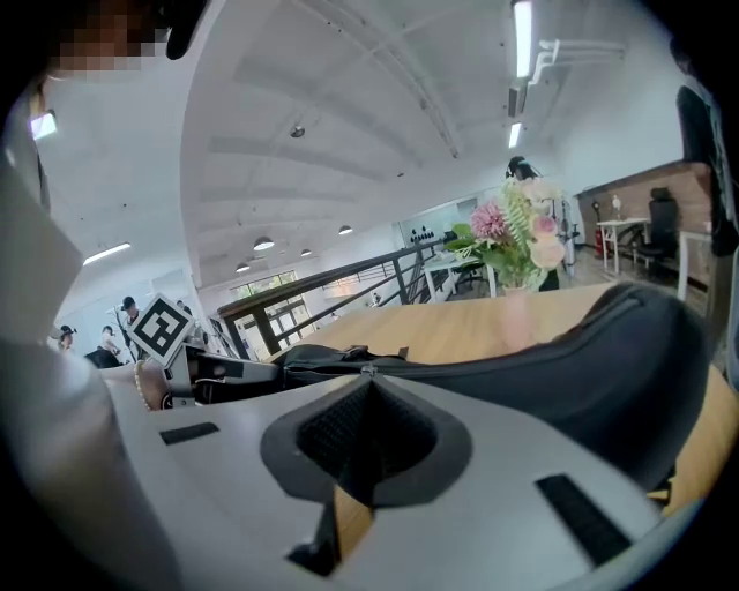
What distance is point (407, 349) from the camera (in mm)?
443

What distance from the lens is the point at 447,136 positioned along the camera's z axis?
311.1 centimetres

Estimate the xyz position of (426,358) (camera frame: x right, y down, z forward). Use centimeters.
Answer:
(12.8, 15.7, 38.0)

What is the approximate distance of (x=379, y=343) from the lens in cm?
52.2

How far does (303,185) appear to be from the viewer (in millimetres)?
4006

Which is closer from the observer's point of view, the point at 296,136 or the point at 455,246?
the point at 455,246

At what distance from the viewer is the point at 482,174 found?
3986 millimetres

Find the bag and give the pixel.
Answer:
(579, 358)

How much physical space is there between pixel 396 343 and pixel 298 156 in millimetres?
4154

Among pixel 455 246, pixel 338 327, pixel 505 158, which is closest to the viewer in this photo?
pixel 455 246

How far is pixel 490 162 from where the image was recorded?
145.03 inches

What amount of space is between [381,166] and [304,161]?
7.059ft

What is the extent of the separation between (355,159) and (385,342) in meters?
4.64

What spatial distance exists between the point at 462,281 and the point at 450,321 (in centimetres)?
322.2

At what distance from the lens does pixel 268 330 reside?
0.79m

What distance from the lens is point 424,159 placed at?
13.893ft

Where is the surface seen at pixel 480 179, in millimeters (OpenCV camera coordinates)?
(3182, -3246, 4061)

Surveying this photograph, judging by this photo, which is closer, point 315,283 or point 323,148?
point 315,283
